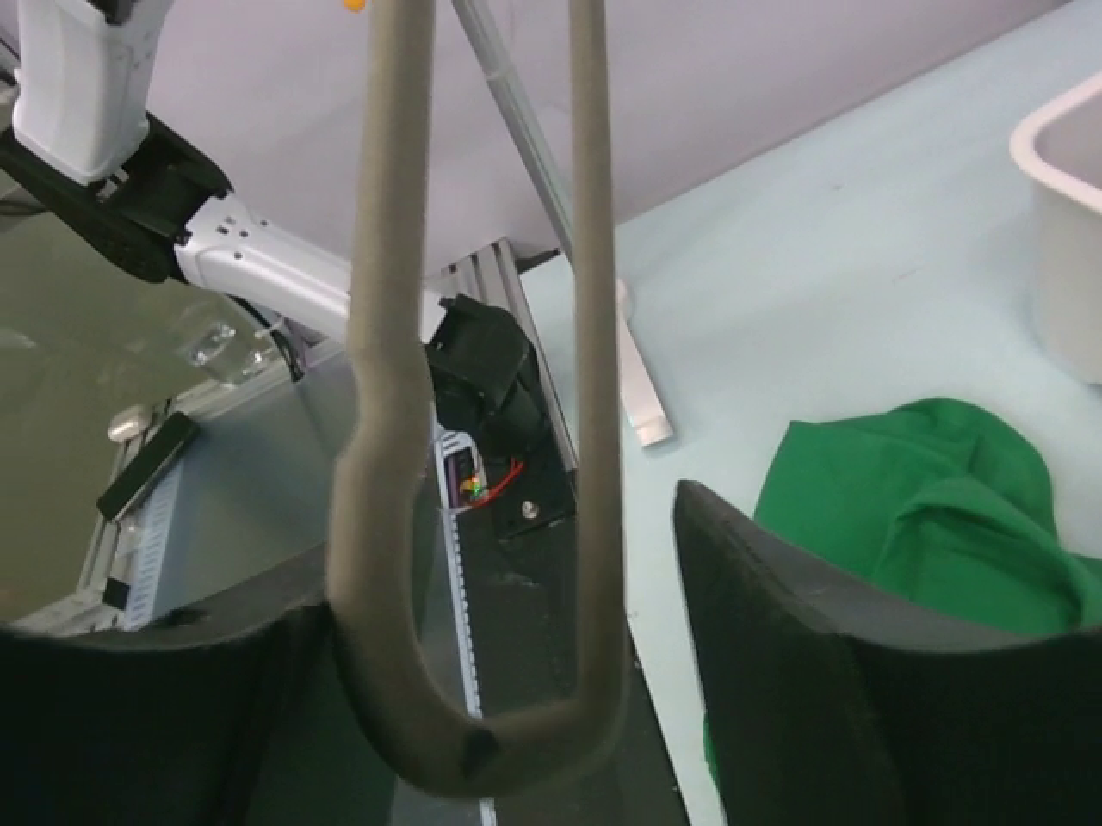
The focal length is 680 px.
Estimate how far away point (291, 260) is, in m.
0.484
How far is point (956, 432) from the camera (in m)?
0.451
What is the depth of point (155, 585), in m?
0.706
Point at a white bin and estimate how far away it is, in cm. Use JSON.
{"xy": [1058, 141], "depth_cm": 38.4}
